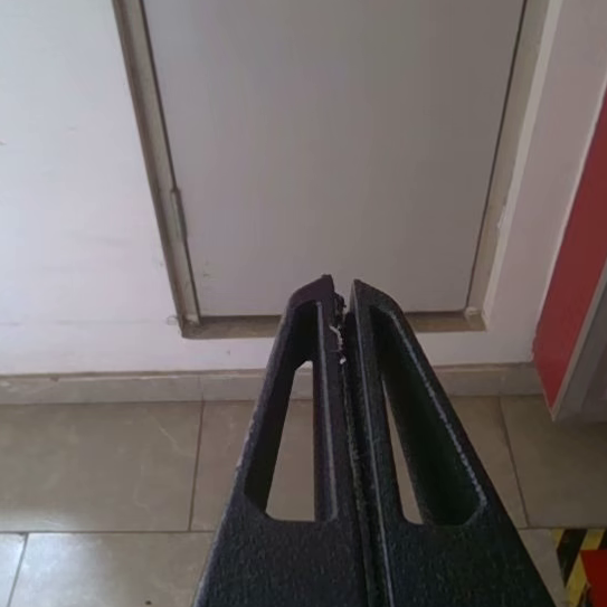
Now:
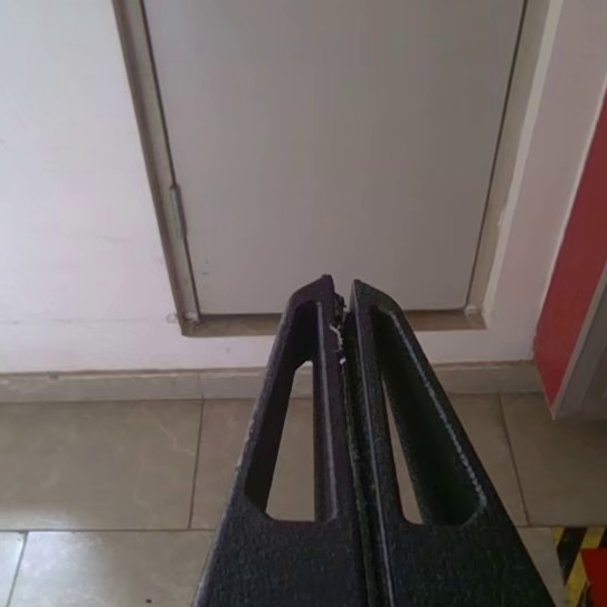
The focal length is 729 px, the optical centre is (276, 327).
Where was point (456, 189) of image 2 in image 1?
[456, 191]
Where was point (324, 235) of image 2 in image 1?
[324, 237]
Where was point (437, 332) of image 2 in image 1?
[437, 334]
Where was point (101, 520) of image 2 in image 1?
[101, 522]
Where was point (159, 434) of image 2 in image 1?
[159, 436]
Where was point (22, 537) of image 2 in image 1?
[23, 538]
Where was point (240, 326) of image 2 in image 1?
[241, 328]
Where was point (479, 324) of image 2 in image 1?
[478, 326]
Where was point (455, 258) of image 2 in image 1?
[455, 260]
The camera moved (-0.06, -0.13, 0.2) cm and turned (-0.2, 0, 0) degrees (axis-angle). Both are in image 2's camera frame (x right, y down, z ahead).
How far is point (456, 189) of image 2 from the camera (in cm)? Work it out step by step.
Same point in image 1: (456, 191)
Lens distortion: small
Corrected for the turn = (456, 191) rotated by (0.2, 0, 0) degrees = (456, 188)
Disparity in y = 188 − 189 = -1 px, too small to triangulate
Depth ≈ 116.5 cm
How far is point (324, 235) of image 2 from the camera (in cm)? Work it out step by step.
Same point in image 1: (324, 237)
Lens distortion: small
Corrected for the turn = (324, 237) rotated by (0.2, 0, 0) degrees = (324, 234)
Disparity in y = 234 − 235 = -1 px, too small to triangulate
Depth ≈ 123.5 cm
